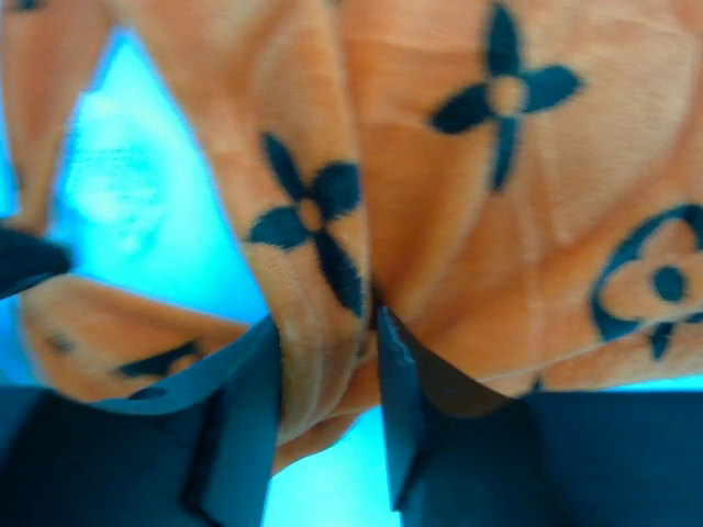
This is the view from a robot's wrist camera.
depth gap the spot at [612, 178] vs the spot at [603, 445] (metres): 0.113
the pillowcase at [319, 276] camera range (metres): 0.147
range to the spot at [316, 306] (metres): 0.144
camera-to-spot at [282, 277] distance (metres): 0.142
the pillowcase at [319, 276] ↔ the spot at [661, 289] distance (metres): 0.118
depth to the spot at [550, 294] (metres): 0.152
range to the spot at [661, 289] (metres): 0.149
